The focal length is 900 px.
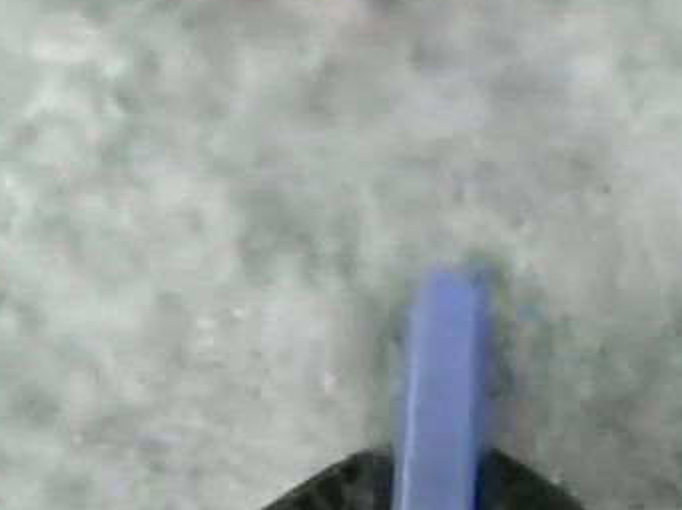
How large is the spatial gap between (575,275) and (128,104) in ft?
0.179

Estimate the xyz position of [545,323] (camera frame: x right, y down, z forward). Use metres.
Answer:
(0.025, 0.008, 0.109)

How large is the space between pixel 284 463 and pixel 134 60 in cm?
5.3

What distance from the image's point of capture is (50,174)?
0.109m

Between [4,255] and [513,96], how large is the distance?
0.063 metres

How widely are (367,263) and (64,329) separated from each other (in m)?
0.039

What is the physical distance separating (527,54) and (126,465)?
0.073m

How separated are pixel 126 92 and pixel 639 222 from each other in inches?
2.34

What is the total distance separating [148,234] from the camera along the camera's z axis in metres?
0.111

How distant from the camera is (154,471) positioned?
0.122 meters

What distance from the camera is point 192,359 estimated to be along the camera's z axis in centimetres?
11.6

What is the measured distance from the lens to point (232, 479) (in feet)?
0.398

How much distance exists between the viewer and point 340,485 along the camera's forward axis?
0.111 m

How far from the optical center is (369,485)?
10.9cm

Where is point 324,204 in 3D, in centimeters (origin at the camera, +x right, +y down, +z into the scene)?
(-0.2, -0.6, 10.7)

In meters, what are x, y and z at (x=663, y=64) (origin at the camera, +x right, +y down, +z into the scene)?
(0.035, -0.021, 0.097)

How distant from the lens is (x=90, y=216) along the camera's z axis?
0.110 metres

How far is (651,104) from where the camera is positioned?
99 millimetres
